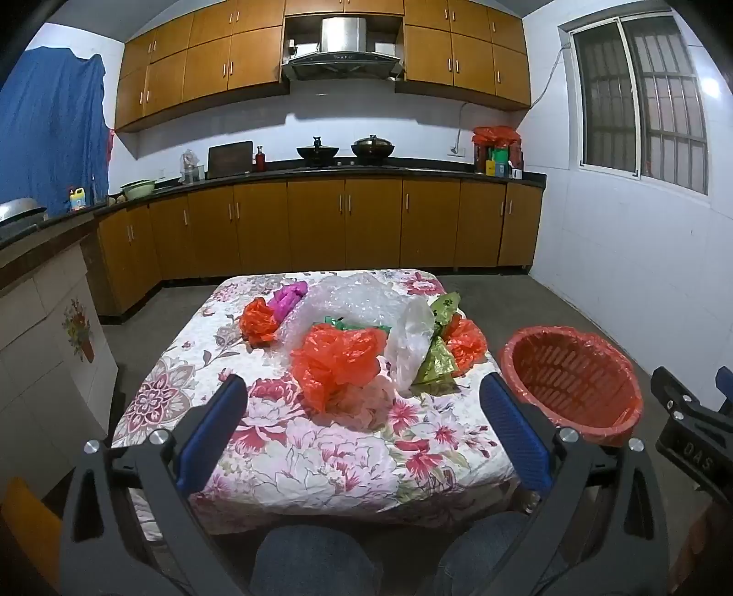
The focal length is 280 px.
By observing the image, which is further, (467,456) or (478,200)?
(478,200)

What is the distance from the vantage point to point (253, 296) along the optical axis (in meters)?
0.60

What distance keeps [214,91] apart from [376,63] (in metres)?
1.21

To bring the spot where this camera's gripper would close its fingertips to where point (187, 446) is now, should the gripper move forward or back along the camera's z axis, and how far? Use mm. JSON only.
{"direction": "back", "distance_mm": 67}

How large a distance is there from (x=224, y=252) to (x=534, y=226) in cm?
237.9

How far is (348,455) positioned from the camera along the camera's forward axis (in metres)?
0.26

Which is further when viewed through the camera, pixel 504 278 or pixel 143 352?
pixel 504 278

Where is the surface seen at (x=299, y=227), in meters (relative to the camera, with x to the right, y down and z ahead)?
(-0.435, -0.477, 1.799)

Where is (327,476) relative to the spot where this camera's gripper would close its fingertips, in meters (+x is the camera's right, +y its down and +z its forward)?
(-0.037, 0.141, 0.108)

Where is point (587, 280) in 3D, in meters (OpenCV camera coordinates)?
(1.475, -0.126, 1.429)

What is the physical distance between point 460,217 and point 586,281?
101.0 centimetres

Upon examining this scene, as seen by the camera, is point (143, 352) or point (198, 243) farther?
point (198, 243)

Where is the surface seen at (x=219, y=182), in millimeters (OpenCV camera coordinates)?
(-983, -790, 1607)

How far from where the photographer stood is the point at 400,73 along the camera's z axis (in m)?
1.63

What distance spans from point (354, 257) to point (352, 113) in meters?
1.25

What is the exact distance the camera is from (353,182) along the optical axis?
1706 millimetres

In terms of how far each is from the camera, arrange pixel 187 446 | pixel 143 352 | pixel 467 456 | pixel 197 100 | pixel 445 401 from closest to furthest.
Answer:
pixel 187 446 → pixel 467 456 → pixel 445 401 → pixel 143 352 → pixel 197 100

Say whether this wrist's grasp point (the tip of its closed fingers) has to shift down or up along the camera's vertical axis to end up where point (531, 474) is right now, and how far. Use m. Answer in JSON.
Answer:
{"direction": "down", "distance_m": 0.018}

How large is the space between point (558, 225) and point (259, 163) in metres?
2.39

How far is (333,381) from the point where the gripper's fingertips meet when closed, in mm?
192

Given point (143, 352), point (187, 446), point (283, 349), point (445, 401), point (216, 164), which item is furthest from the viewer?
point (216, 164)

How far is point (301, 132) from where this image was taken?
198.4 cm

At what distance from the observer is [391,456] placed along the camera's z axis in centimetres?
26.0

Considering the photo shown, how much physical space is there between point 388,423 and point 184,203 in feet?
6.66

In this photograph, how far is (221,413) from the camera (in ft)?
0.28

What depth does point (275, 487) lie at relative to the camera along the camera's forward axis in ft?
0.73

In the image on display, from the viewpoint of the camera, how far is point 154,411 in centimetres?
28.0
